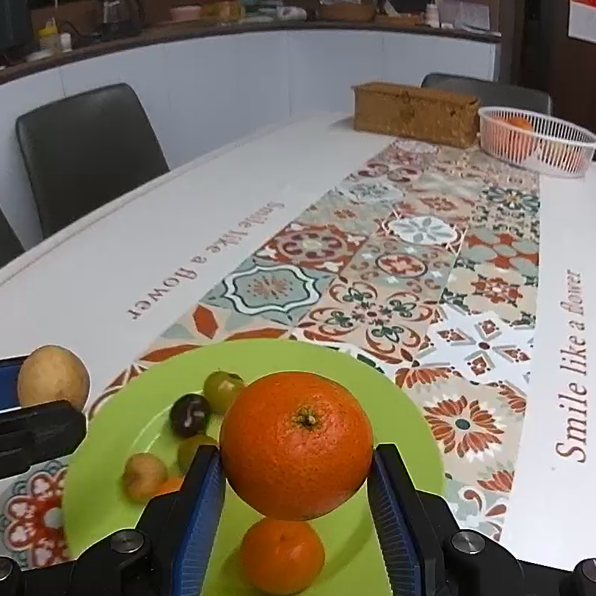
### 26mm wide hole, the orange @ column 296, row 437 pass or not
no

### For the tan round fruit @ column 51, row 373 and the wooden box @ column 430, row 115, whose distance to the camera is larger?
wooden box

